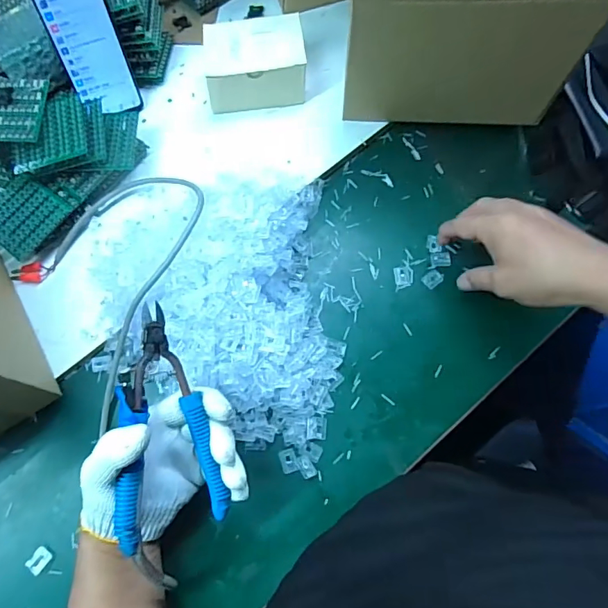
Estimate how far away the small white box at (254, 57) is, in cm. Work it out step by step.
Edge pixels: (204, 70), (307, 58)
Actual size ≈ 13.0 cm
Size in pixels = √((307 - 204)² + (70 - 58)²) = 104 px
Focal length ≈ 460 px
Distance = focal length · actual size / size in pixels = 460 · 13.0 / 104 = 57.5 cm
